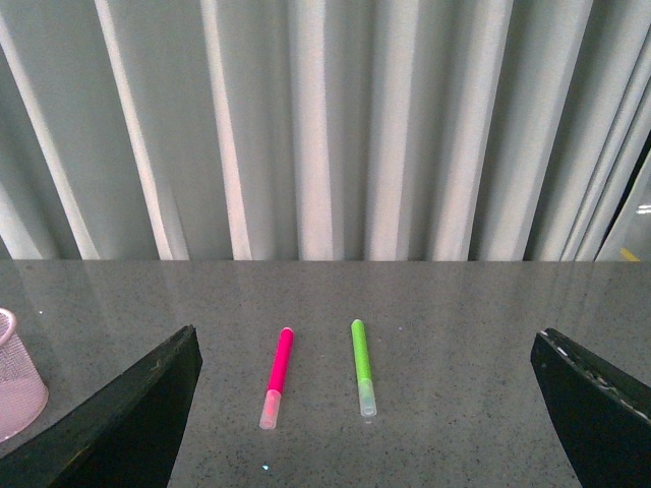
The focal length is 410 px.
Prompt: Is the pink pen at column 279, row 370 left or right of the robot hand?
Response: My answer: left.

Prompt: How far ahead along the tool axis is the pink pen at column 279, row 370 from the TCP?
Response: The pink pen at column 279, row 370: 241 mm.

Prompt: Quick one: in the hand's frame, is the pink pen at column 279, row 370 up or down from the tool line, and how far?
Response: Move the gripper 267 mm down.

